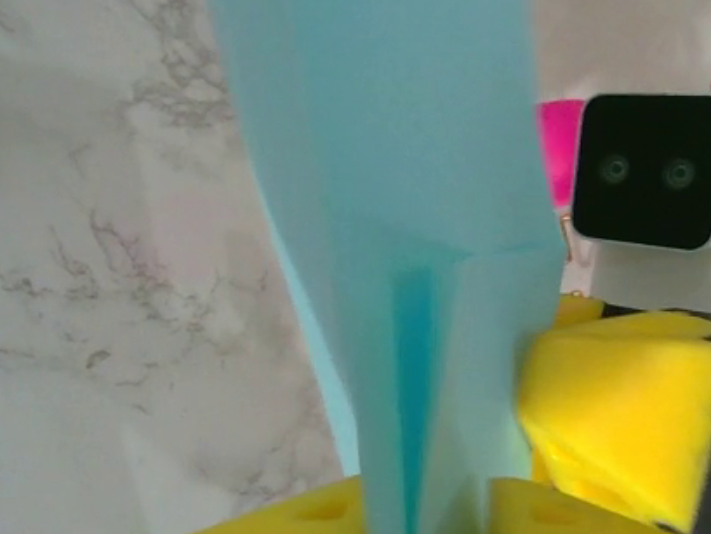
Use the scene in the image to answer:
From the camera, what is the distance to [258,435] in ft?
1.30

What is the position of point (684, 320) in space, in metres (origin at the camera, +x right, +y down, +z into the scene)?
(0.068, 0.011, 0.135)

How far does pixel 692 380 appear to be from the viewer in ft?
0.35

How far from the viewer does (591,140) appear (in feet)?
0.63

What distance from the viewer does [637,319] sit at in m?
0.13

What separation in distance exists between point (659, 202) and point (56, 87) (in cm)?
24.9

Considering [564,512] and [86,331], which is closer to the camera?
[564,512]

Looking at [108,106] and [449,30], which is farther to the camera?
[108,106]

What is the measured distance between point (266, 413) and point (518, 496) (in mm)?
344

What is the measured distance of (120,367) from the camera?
0.31 metres

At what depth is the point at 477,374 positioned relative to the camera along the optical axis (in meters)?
0.10

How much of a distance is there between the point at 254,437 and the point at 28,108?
0.20 meters

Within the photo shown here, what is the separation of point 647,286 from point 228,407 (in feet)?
0.82

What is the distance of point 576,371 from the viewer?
0.358 ft

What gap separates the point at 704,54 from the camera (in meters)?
0.64

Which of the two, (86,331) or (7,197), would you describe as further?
(86,331)

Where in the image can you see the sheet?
(383, 146)

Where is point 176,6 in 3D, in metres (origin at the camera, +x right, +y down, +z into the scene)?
(-0.100, -0.147, 0.403)
